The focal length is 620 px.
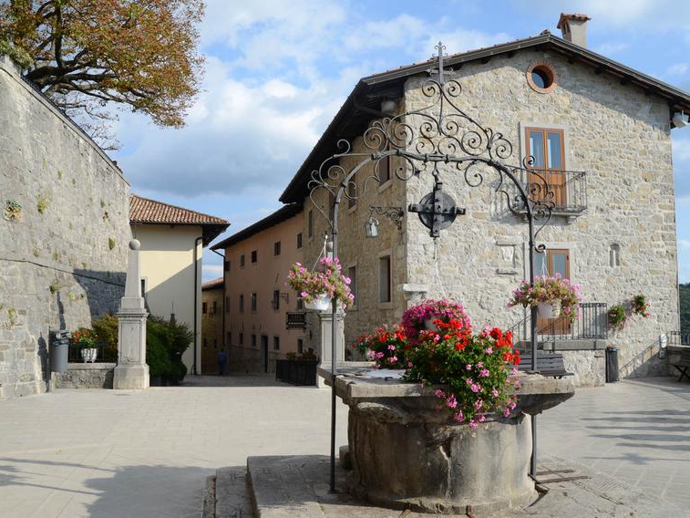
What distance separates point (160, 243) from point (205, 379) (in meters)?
7.31

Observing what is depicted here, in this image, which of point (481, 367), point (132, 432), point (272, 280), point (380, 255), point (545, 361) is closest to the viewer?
point (481, 367)

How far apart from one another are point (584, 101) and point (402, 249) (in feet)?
20.8

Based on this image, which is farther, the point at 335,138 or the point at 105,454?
the point at 335,138

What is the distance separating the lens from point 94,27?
748 inches

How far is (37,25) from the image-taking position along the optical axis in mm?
18380

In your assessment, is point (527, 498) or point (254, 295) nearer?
point (527, 498)

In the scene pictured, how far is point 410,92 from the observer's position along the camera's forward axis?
14467mm

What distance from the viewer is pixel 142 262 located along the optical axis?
2788 cm

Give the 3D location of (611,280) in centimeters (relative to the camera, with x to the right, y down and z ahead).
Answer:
(675, 54, 1571)

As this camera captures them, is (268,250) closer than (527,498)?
No

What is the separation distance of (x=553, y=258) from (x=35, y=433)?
38.9ft

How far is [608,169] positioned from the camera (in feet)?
52.3

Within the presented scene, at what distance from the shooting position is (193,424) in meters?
9.38

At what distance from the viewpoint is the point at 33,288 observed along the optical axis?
13625 mm

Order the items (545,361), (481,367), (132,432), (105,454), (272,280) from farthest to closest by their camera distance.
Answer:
1. (272,280)
2. (545,361)
3. (132,432)
4. (105,454)
5. (481,367)

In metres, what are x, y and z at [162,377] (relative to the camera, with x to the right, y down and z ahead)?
(-5.33, 3.45, 18.27)

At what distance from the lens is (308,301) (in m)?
6.03

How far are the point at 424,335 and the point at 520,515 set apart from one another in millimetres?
1437

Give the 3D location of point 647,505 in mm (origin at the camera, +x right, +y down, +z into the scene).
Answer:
(2220, 1809, 4543)

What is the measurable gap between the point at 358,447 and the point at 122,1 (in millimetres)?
18965

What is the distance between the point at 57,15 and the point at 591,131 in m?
15.4

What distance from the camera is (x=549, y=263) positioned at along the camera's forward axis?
15305 millimetres
